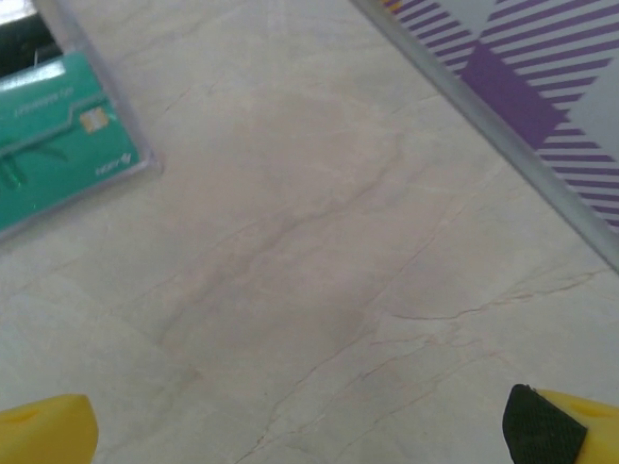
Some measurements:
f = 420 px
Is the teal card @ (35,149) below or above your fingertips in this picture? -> Above
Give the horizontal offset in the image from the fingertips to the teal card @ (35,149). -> 5 inches left
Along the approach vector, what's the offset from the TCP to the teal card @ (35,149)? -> About 5 inches
